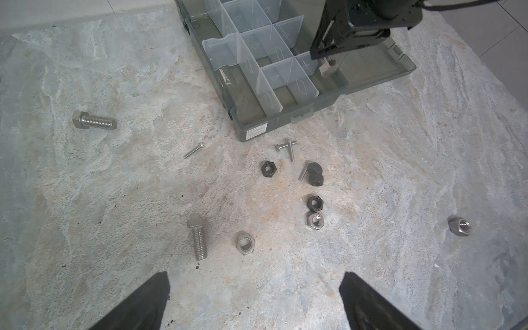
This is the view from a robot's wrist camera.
**After a vertical cut through the gripper's center, which piece, right or left, should I keep to get rid of the lone silver nut near <460, 225>?**
Left

**If a grasp were aimed at the exact centre of this view, on which side of the lone silver nut near <460, 225> would the gripper close, right or left?**
Left

